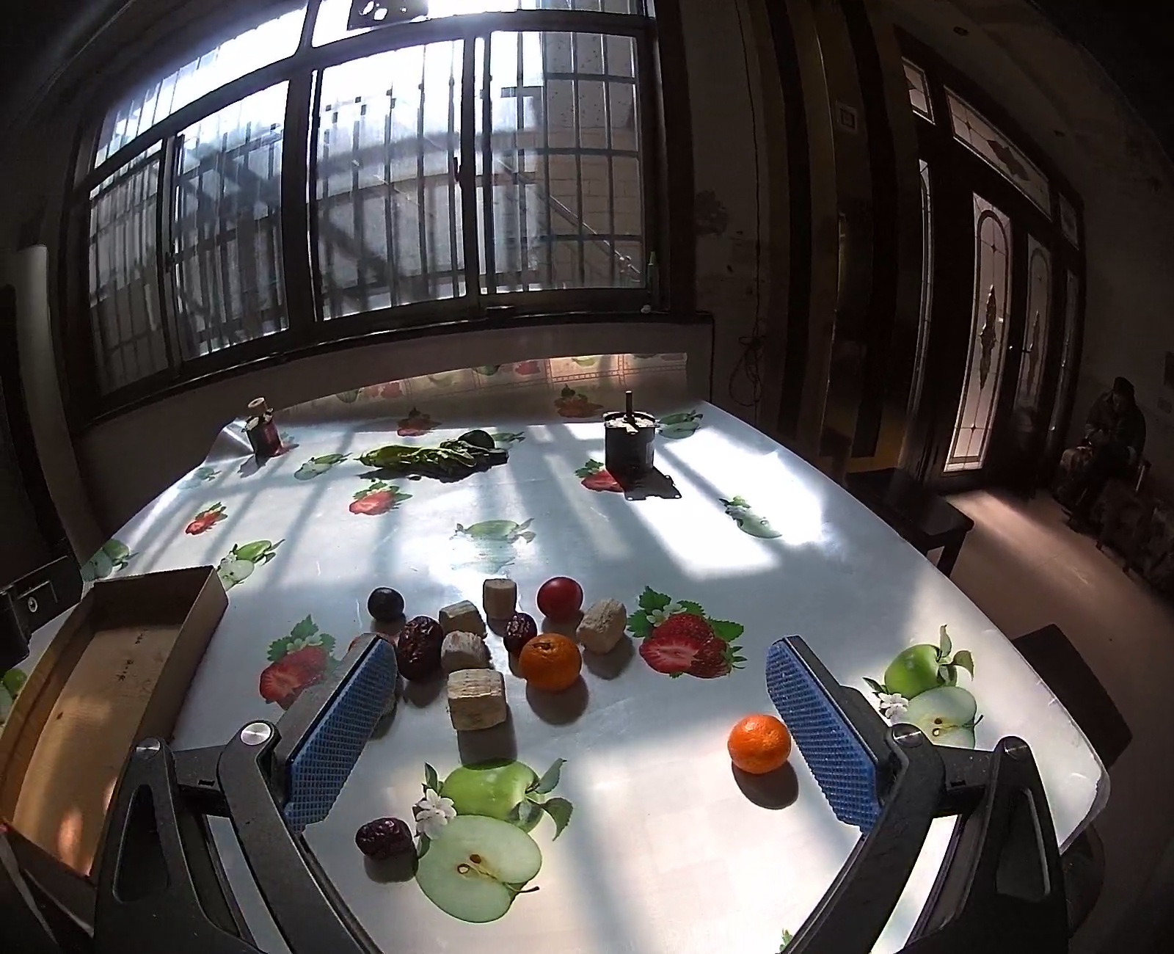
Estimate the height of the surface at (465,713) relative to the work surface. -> 2.0 centimetres
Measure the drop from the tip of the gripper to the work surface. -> 11.9 centimetres
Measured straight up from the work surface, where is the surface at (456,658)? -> 2.1 centimetres
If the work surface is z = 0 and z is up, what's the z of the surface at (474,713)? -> 2.0 centimetres
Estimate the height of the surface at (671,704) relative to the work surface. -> 0.0 centimetres
